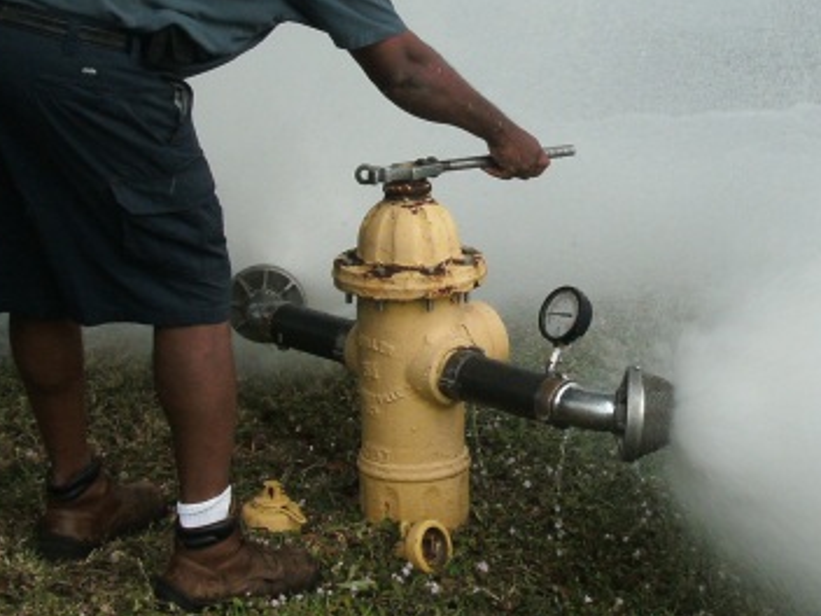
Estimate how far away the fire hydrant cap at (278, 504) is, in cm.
377.5
